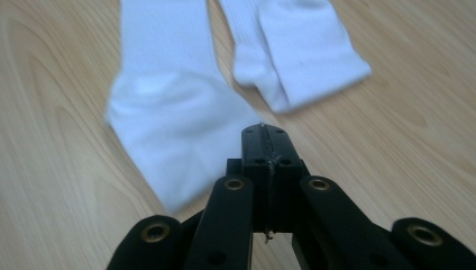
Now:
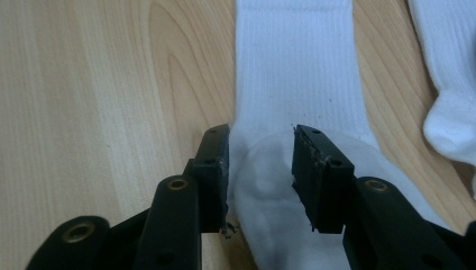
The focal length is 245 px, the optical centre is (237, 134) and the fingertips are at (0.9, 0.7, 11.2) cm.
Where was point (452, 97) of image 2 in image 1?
[246, 47]
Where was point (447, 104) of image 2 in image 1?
[243, 52]
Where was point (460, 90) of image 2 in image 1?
[250, 43]
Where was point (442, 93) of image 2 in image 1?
[239, 46]
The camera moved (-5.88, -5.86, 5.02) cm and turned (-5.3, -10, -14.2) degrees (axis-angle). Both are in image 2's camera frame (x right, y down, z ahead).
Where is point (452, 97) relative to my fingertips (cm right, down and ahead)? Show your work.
Match in image 1: (246, 47)
Lens distortion: small
Corrected for the turn = (246, 47) rotated by (5.3, 10, 14.2) degrees = (316, 28)
Shift in x = 316 - 452 = -136 px
Pixels from centre = 316 - 237 = 79 px
Depth = (focal length × move right - pixels from centre × move ahead) / shift = (245 × (-5.88) - 79 × 5.02) / (-136) = (-1440.6 - 396.58) / (-136) = -1837.18 / (-136) = 13.5 cm
Right of the camera ≈ 12.0 cm
Down from the camera ≈ -2.1 cm
Offset = (right, down, depth) - fingertips = (12.0, -2.1, 13.5) - (0.9, 0.7, 11.2) = (11.1, -2.8, 2.3) cm
Would closing now pinch that exact spot? no
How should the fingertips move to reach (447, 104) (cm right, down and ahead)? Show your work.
Match in image 1: (243, 52)
Lens distortion: small
Corrected for the turn = (243, 52) rotated by (5.3, 10, 14.2) degrees = (311, 33)
Shift in x = 311 - 447 = -136 px
Pixels from centre = 311 - 237 = 74 px
Depth = (focal length × move right - pixels from centre × move ahead) / shift = (245 × (-5.88) - 74 × 5.02) / (-136) = (-1440.6 - 371.48) / (-136) = -1812.08 / (-136) = 13.3 cm
Right of the camera = (x - centre x) × depth / focal length = (447 - 237) × 13.3 / 245 = 11.4 cm
Down from the camera = (y - centre y) × depth / focal length = (104 - 134) × 13.3 / 245 = -1.6 cm
Offset = (right, down, depth) - fingertips = (11.4, -1.6, 13.3) - (0.9, 0.7, 11.2) = (10.5, -2.3, 2.1) cm
Would closing now pinch that exact spot? no
